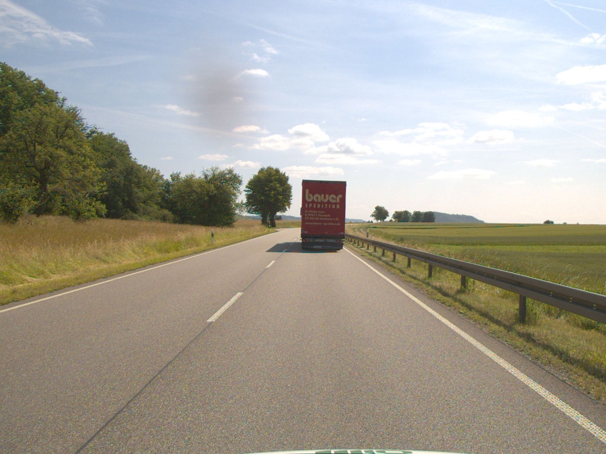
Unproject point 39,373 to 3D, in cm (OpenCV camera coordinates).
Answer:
(-266, 142, 632)

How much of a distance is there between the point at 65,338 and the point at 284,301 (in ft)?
15.6

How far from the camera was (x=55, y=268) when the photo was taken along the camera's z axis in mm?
19569

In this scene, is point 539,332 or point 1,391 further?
point 539,332

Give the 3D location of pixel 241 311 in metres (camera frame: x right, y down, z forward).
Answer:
(-1.06, 1.40, 10.70)

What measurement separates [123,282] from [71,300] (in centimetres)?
380

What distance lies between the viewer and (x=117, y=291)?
1383cm

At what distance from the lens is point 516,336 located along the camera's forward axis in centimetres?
838

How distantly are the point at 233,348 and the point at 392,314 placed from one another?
383 cm

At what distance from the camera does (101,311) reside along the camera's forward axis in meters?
10.7

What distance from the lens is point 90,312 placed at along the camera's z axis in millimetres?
10713

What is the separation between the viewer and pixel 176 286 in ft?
49.1

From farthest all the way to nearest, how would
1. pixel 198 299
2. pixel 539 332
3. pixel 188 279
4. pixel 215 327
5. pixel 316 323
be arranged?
pixel 188 279 > pixel 198 299 > pixel 316 323 > pixel 215 327 > pixel 539 332

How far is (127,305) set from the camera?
455 inches

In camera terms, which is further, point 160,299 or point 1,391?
point 160,299

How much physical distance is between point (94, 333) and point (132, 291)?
5.35 metres

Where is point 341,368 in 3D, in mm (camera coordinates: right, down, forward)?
(415, 1467, 6656)

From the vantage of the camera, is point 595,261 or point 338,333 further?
point 595,261

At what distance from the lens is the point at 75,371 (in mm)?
6486

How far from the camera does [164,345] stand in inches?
304

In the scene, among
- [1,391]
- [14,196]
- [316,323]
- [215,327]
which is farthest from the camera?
[14,196]

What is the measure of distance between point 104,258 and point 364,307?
15587 mm

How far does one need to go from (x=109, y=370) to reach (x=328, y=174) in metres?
28.5
